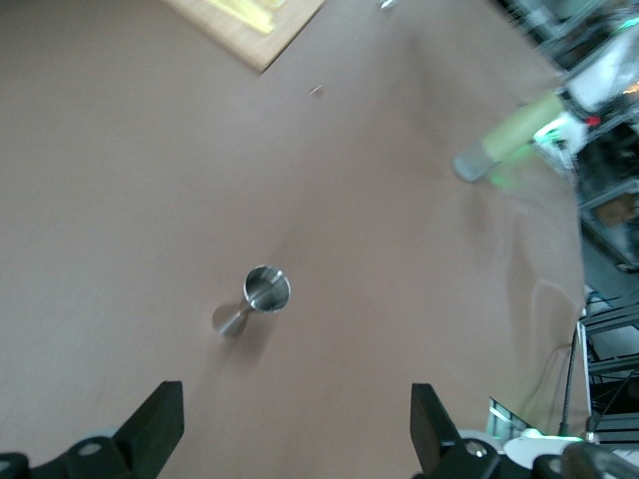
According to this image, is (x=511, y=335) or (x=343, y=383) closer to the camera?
(x=343, y=383)

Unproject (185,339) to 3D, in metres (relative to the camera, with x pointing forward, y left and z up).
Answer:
(0.419, 0.150, -0.104)

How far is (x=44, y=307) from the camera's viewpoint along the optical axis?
1.201 ft

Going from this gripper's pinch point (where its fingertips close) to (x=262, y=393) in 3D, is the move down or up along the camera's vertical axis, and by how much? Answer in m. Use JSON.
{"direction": "down", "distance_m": 0.107}

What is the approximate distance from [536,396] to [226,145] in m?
0.669

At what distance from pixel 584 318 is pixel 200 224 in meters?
0.868

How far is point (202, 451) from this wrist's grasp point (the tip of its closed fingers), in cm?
28.3

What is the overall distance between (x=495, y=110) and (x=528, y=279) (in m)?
0.566

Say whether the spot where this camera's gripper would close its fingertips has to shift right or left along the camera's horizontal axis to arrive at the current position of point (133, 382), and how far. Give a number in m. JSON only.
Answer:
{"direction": "left", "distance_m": 0.176}

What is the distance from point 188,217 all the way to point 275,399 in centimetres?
24.5

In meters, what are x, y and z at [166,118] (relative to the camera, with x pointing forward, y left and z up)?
(0.531, 0.216, 0.173)

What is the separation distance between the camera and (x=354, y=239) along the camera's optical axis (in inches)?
24.25

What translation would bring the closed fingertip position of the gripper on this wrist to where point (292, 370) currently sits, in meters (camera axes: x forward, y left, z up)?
(0.303, 0.027, -0.091)

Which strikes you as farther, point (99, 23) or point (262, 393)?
point (99, 23)

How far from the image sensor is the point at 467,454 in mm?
101

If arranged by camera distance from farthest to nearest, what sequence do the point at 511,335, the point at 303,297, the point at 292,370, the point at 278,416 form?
1. the point at 511,335
2. the point at 303,297
3. the point at 292,370
4. the point at 278,416

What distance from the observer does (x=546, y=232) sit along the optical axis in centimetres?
96.4

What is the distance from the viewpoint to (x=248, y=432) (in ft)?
1.349

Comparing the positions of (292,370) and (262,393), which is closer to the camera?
(262,393)

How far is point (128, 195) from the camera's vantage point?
0.457 metres

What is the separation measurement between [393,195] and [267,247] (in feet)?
0.970

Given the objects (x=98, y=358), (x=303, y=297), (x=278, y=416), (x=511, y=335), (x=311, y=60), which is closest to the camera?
(x=98, y=358)

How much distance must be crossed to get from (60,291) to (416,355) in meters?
0.462

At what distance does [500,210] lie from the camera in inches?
35.21

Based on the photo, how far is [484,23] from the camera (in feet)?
4.698

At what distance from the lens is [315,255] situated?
561 millimetres

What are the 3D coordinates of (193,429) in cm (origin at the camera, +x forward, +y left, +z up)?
(38.6, 13.0, -18.7)
